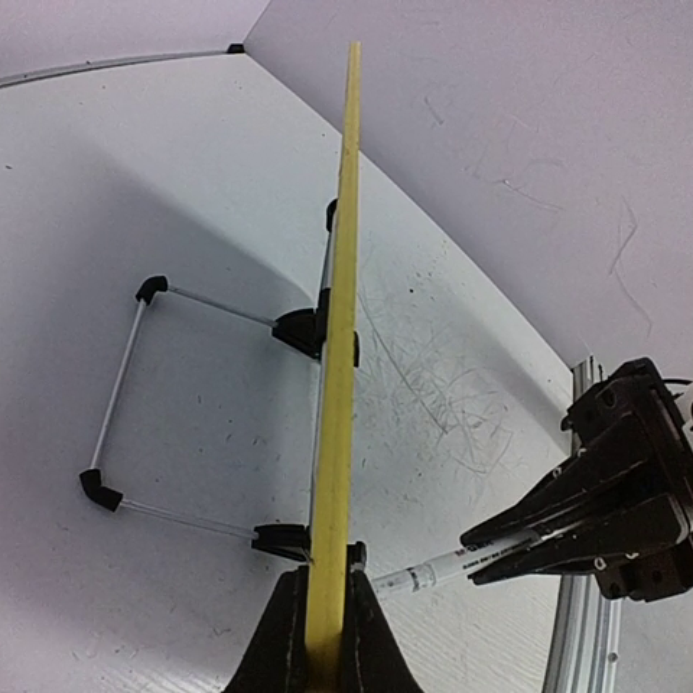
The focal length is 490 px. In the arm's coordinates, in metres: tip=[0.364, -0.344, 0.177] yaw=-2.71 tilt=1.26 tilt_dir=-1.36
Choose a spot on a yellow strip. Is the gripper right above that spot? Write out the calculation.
Yellow strip: pixel (334, 461)
Where the gripper would land: (133, 640)
Gap right in the picture ≈ -0.013 m, after correcting for the viewing angle (in raw pixels, the point is right of the landing spot)
Gap up in the picture ≈ 0.017 m
Picture right, in the arm's axes = (cos(yaw), sin(yaw)) = (cos(-2.71), sin(-2.71)) = (-0.908, -0.418)
Picture up, in the arm's axes = (-sin(yaw), cos(yaw)) = (0.418, -0.908)
Move = gap right × picture right + gap up × picture up = -0.013 × (-0.908, -0.418) + 0.017 × (0.418, -0.908) = (0.019, -0.010) m
New position = tip + move = (0.364, -0.344) + (0.019, -0.010) = (0.383, -0.354) m
Length of the move = √(0.019² + (-0.010)²) = 0.021 m
Lined up (within 0.02 m)? 0.021 ≥ 0.02, so no
